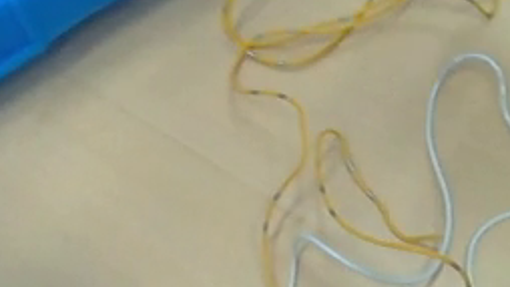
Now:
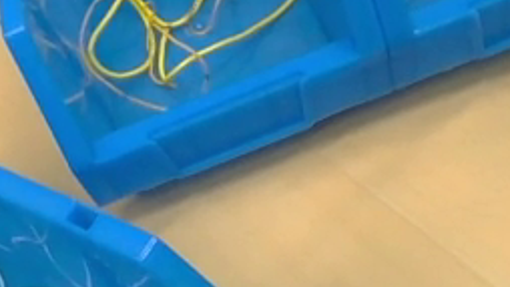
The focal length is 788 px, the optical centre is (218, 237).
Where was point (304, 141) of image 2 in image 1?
[48, 62]
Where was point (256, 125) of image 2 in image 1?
out of view
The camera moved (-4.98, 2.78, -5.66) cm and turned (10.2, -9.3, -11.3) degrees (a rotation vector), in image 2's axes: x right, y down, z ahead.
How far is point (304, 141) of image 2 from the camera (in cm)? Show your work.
In image 1: (48, 62)
Lens distortion: small
Corrected for the turn = (48, 62) rotated by (-10.2, 9.3, 11.3) degrees = (203, 190)
Parallax in x = 203 - 304 = -101 px
Pixels from centre = 203 - 218 = -15 px
Depth = (focal length * move right - pixels from centre * move ahead) / parallax = (788 * (-4.98) - (-15) * (-5.66)) / (-101) = (-3924.24 - 84.9) / (-101) = -4009.14 / (-101) = 39.7 cm
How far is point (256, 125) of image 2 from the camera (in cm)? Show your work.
In image 1: out of view, so can't triangulate
Estimated depth: about 36.6 cm
